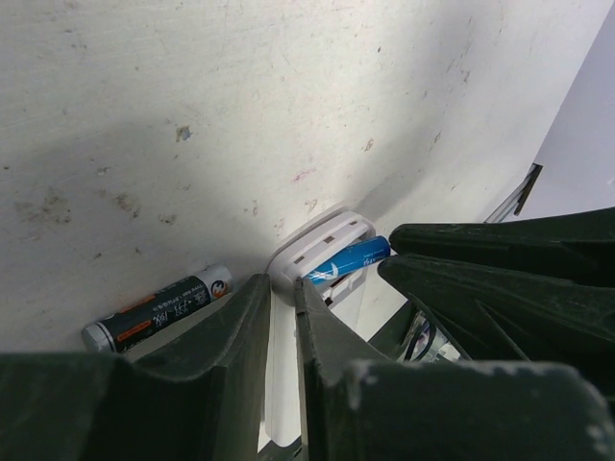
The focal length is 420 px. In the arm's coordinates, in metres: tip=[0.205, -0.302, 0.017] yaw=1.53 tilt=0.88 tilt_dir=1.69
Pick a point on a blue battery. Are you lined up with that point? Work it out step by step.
Blue battery: at (368, 252)
Going straight down, the gripper lands at: (278, 280)
Error right in the picture ~ 0.038 m
Error up in the picture ~ -0.005 m, ignoring height (the point only appears above the landing spot because of the viewpoint)
Picture right, in the arm's axes = (cos(yaw), sin(yaw)) = (cos(1.53), sin(1.53)) = (0.041, 0.999)
Picture up, in the arm's axes = (-sin(yaw), cos(yaw)) = (-0.999, 0.041)
Move = error right * picture right + error up * picture up = 0.038 * (0.041, 0.999) + (-0.005) * (-0.999, 0.041) = (0.007, 0.038) m
Target = tip + move = (0.205, -0.302) + (0.007, 0.038) = (0.212, -0.264) m
Length of the move = sqrt(0.007**2 + 0.038**2) = 0.039 m
Lined up (within 0.02 m)? 0.039 >= 0.02, so no
